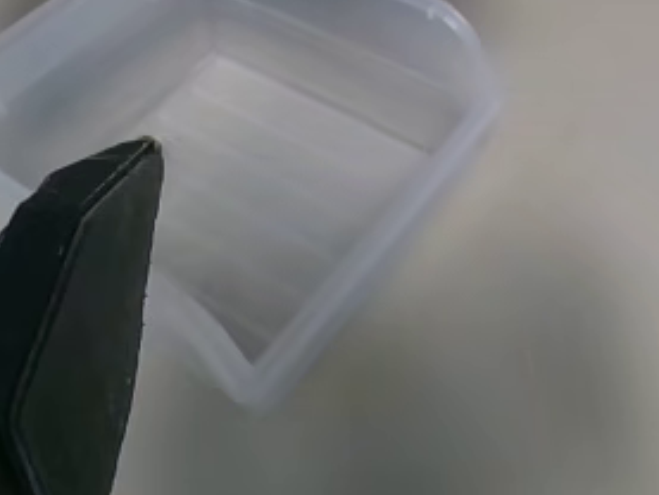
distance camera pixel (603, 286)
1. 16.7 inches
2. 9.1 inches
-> 2. 9.1 inches
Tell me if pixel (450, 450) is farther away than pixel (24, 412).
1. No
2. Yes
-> 2. Yes
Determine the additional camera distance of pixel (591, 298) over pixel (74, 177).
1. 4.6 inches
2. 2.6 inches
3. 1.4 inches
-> 1. 4.6 inches
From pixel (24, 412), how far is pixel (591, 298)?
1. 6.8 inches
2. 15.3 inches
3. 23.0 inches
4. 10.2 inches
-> 1. 6.8 inches
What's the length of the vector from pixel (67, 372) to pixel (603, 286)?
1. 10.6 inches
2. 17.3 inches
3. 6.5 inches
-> 3. 6.5 inches
